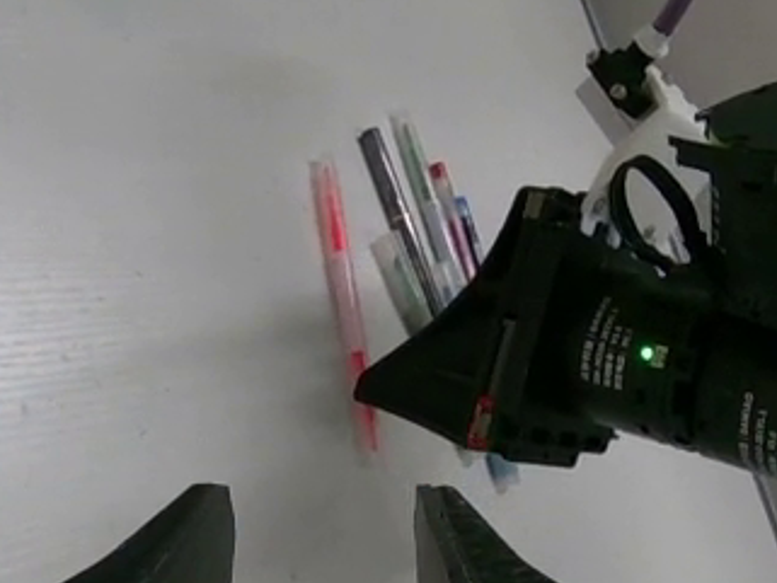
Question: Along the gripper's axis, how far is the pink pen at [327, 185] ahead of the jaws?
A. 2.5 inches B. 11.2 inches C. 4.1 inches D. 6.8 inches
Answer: B

